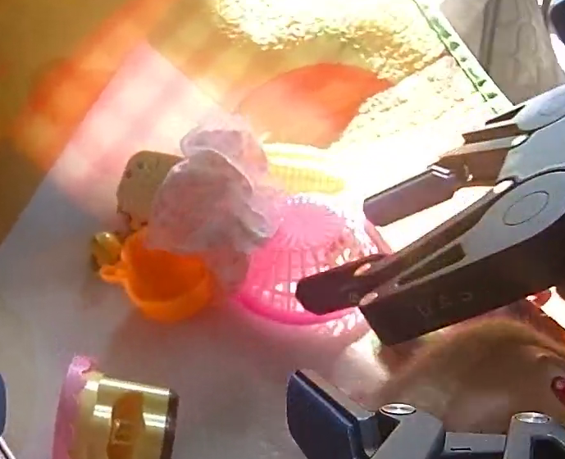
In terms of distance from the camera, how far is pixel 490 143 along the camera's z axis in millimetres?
265

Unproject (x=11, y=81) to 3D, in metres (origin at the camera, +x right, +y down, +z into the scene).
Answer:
(-0.166, -0.094, 0.348)

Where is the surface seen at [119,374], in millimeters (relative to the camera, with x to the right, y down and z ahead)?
(-74, 67, 272)

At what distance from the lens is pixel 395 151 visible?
35.8cm

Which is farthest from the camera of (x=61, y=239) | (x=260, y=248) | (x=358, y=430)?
(x=61, y=239)

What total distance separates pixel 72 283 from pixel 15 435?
9.5cm

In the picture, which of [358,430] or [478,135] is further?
[478,135]

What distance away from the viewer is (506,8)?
1151mm

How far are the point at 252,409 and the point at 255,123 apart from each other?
0.178 metres

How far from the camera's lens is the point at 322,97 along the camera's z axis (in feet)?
1.227

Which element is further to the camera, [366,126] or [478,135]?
[366,126]

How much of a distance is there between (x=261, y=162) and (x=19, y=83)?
16.9cm

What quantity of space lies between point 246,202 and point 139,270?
6.1cm

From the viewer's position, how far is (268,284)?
29.5 centimetres

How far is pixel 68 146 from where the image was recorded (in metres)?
0.352

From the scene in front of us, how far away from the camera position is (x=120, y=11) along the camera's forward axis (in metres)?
0.367

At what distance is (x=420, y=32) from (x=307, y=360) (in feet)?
0.783

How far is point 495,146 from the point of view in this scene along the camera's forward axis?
0.841 feet

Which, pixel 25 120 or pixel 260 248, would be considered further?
pixel 25 120

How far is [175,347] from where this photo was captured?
283 millimetres

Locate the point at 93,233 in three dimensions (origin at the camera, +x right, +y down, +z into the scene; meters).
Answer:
(-0.107, 0.002, 0.338)

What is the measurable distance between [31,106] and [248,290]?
0.181 meters

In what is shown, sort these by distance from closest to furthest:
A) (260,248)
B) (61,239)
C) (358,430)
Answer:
(358,430)
(260,248)
(61,239)
